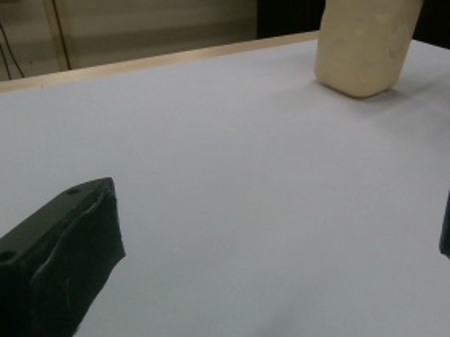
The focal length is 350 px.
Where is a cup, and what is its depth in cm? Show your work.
Position in the image: (369, 21)
Endpoints: (319, 30), (407, 47)
Size in the image = √((407 − 319)² + (47 − 30)²) = 90 px
Real size ≈ 9.5 cm
Distance = focal length × real size ÷ size in the image = 350 × 9.5 ÷ 90 = 36.9 cm
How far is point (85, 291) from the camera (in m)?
0.074
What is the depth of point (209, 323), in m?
0.165
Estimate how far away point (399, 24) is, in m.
0.346
